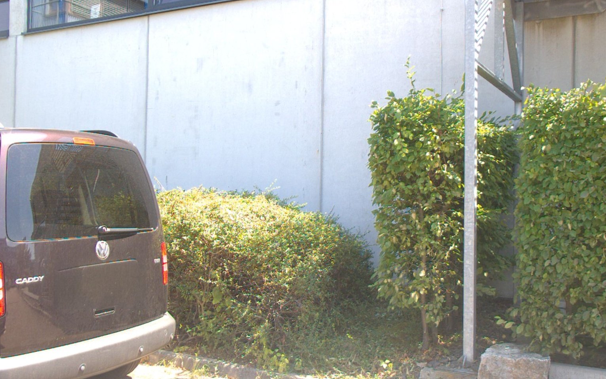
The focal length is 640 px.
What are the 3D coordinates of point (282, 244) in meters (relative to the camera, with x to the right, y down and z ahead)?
(-0.18, 0.44, 5.42)

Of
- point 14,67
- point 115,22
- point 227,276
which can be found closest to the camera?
point 227,276

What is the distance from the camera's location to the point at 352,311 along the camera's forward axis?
6.25 metres

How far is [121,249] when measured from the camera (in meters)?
4.17

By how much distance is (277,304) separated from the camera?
5344 millimetres

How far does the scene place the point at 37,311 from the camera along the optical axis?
3.68m

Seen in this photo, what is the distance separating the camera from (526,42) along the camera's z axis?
653 centimetres

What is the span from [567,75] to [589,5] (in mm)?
683

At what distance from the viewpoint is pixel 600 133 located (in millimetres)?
4224

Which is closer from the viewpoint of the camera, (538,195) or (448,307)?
(538,195)

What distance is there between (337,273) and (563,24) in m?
3.36

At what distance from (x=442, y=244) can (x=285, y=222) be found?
1376 mm

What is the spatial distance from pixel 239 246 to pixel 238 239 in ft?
0.26

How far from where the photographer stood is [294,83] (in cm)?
802

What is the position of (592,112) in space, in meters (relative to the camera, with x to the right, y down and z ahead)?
(1.96, -0.49, 4.31)

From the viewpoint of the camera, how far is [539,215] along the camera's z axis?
173 inches

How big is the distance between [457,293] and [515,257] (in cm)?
152

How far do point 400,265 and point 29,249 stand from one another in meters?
2.73

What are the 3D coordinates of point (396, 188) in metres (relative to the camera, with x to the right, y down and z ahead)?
(0.73, -0.01, 4.97)

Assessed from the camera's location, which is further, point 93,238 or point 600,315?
point 600,315

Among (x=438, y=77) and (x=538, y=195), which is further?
(x=438, y=77)

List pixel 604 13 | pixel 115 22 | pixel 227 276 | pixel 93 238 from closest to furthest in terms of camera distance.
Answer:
pixel 93 238 < pixel 227 276 < pixel 604 13 < pixel 115 22

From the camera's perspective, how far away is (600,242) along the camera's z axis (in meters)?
4.25
